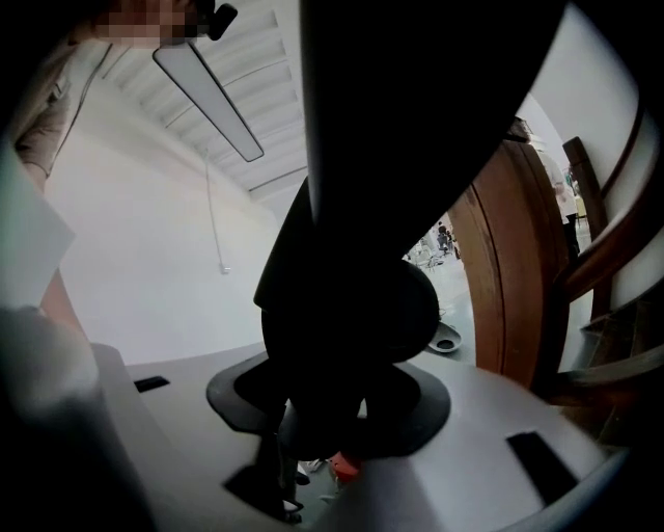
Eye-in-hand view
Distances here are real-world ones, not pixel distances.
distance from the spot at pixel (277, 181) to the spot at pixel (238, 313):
197.2 cm
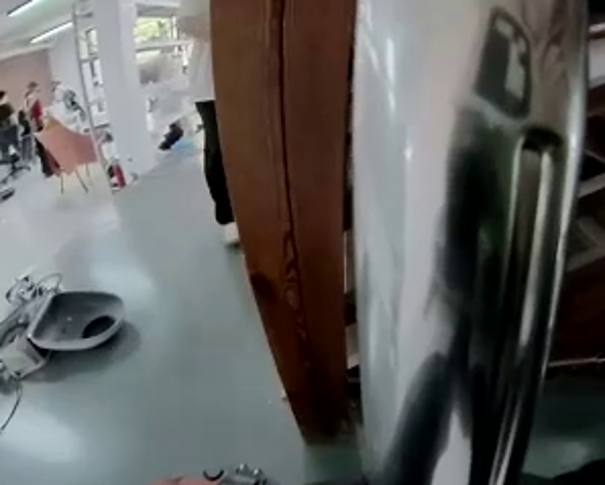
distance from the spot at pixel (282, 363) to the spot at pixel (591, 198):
70.0 cm
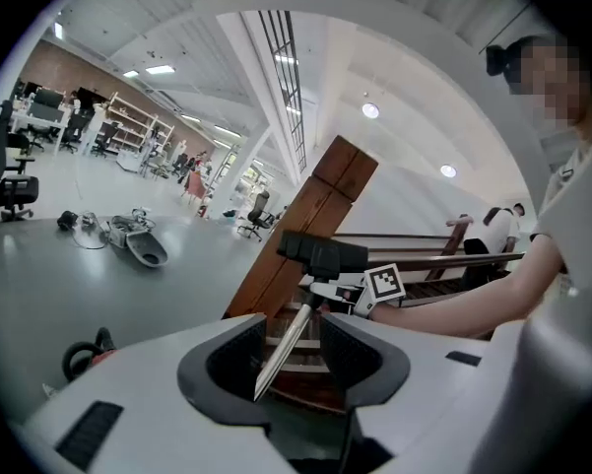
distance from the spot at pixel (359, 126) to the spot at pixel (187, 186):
652.3 cm
